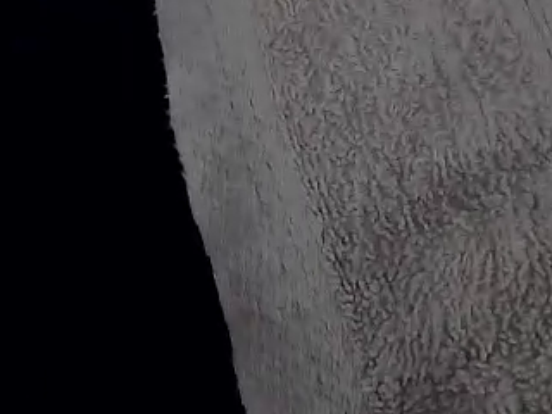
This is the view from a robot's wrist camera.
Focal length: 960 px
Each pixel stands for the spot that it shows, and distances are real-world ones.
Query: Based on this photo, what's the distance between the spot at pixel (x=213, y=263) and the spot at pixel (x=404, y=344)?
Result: ~32 millimeters
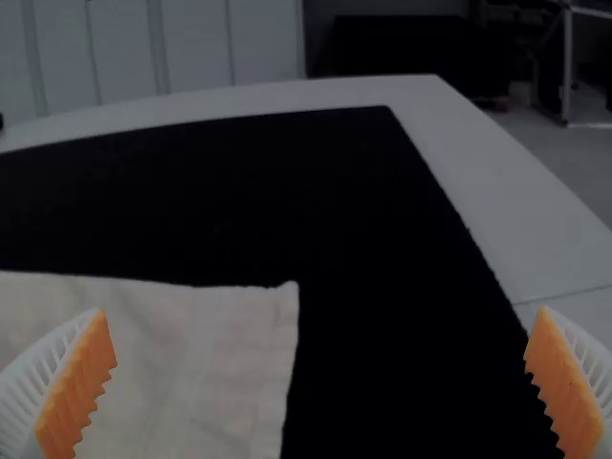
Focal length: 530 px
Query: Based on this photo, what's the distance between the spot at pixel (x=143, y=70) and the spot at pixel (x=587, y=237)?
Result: ~722 millimeters
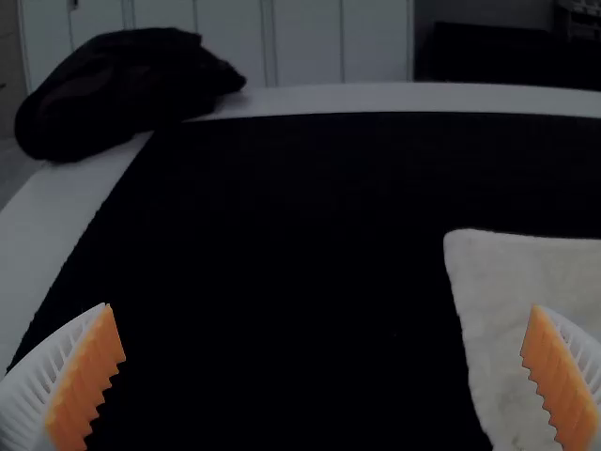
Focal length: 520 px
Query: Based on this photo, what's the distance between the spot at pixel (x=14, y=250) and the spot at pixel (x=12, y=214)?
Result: ~76 millimeters
